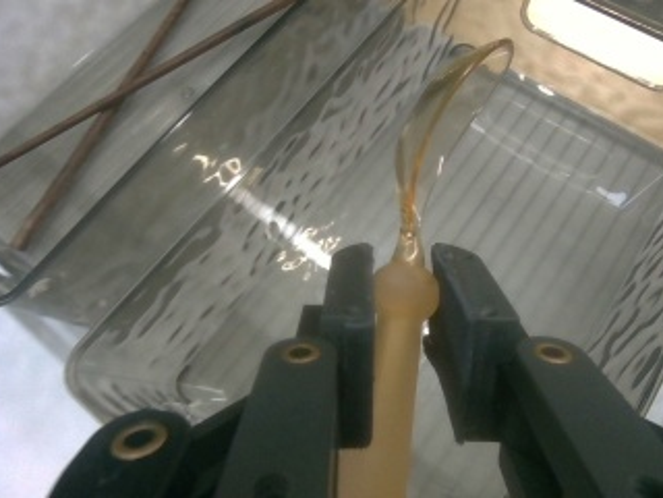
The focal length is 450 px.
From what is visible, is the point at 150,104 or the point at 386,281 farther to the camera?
the point at 150,104

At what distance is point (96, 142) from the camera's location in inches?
10.57

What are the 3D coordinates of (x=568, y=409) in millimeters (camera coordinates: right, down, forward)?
(30, 20, 55)

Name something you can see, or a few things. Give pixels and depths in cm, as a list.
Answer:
- translucent amber plastic spoon (400, 312): 8.5 cm

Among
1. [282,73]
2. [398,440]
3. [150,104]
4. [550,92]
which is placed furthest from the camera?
[150,104]

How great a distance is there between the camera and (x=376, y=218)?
0.774ft

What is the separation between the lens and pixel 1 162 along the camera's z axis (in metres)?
0.26

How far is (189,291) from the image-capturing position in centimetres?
18.4

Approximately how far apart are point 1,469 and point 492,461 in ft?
0.72

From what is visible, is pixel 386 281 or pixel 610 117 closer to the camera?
pixel 386 281

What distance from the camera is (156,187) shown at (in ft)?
0.61

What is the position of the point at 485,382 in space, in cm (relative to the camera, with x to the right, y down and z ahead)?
(2.6, 2.2, 7.3)

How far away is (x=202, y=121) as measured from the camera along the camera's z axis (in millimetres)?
185

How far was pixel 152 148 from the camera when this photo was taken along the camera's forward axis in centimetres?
17.6

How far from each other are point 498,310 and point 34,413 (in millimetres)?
234

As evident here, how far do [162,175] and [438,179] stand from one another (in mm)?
137

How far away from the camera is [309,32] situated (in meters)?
0.21

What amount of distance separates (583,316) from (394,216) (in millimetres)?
104
